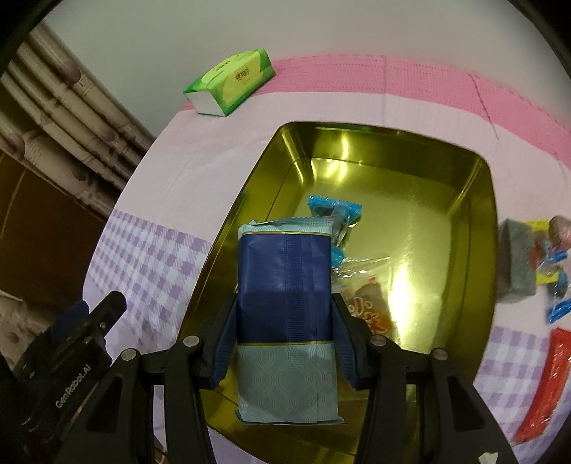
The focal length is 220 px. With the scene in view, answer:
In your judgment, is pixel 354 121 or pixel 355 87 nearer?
pixel 354 121

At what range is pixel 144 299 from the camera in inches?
8.48

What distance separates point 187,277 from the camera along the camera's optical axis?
0.204 metres

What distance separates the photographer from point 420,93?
206 mm

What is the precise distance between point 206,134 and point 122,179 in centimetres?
75.4

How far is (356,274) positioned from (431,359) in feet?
0.316

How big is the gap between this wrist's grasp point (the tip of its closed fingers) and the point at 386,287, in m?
0.074

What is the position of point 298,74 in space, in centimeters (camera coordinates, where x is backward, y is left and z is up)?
(-29.7, -2.3, 28.8)

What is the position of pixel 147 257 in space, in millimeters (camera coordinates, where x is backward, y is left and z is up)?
(-238, 176, -22)

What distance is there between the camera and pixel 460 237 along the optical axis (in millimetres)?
137

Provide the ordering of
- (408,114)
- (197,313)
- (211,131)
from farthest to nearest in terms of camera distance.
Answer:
(211,131), (408,114), (197,313)

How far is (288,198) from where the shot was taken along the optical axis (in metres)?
0.195

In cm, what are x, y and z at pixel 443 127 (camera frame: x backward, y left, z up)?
(-17.8, -18.3, 13.1)

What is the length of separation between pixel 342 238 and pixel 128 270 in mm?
279

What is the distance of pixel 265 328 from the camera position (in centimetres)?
9.9

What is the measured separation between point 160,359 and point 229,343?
0.106 ft

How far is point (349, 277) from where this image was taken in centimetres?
15.4

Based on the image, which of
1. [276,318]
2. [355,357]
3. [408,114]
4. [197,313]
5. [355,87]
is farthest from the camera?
[355,87]

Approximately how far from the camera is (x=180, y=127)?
35.0cm

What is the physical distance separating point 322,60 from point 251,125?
213 millimetres

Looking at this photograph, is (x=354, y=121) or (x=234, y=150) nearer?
(x=354, y=121)

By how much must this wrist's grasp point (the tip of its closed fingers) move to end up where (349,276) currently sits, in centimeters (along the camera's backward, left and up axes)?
(-2.5, -4.6, 1.0)

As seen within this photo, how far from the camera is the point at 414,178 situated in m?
0.156

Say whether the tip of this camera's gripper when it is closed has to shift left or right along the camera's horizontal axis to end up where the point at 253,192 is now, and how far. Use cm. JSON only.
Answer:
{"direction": "left", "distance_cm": 2.5}

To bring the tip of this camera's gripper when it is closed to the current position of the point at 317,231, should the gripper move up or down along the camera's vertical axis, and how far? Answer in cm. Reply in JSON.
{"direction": "up", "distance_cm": 4.1}

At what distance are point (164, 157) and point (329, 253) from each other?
350mm
